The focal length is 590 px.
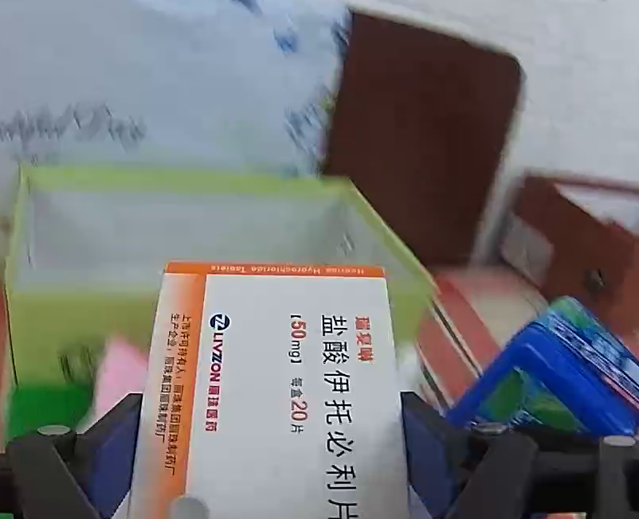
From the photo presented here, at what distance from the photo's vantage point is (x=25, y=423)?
299 millimetres

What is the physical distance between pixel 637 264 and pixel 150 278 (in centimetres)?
43.9

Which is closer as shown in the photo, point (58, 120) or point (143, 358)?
point (143, 358)

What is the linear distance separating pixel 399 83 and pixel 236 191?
0.172 meters

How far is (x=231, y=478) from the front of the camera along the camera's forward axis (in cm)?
12.5

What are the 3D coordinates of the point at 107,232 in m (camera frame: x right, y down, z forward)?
(-0.170, -0.022, 0.454)

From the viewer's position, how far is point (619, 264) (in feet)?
1.700

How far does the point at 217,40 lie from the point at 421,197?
255 millimetres

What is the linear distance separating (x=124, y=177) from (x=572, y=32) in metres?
0.488

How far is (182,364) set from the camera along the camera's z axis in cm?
14.1

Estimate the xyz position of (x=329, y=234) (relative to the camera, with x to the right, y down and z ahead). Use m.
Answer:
(0.009, -0.023, 0.534)

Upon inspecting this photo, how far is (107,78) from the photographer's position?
401 mm

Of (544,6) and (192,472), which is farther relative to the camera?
(544,6)

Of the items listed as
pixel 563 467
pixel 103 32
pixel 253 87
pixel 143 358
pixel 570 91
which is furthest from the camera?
pixel 570 91

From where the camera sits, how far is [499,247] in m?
0.672

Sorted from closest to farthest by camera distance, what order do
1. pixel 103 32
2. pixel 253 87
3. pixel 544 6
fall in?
1. pixel 103 32
2. pixel 253 87
3. pixel 544 6

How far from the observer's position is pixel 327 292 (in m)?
0.160

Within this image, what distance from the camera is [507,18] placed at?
21.05 inches

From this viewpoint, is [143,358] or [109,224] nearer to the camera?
[143,358]

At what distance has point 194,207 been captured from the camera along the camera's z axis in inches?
18.59

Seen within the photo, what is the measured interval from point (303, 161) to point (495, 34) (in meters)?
0.237

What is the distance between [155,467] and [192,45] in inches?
14.19

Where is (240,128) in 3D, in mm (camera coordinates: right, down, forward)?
(-63, -105, 464)
